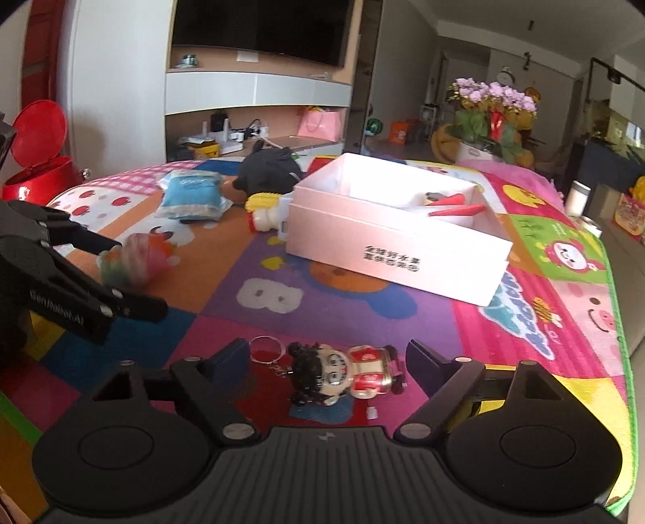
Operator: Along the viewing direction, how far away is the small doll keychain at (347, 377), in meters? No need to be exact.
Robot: 0.15 meters
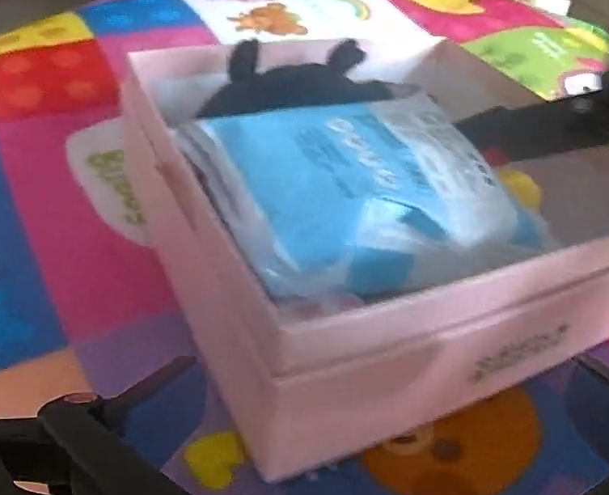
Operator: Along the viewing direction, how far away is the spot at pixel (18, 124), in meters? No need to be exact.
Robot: 0.34 meters
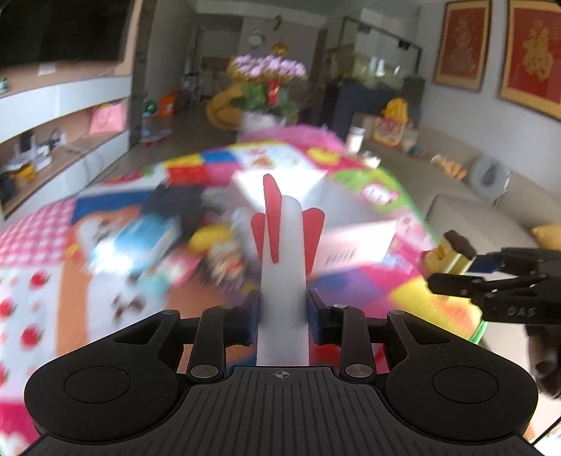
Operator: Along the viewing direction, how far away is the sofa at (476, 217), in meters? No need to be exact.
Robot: 1.04 meters
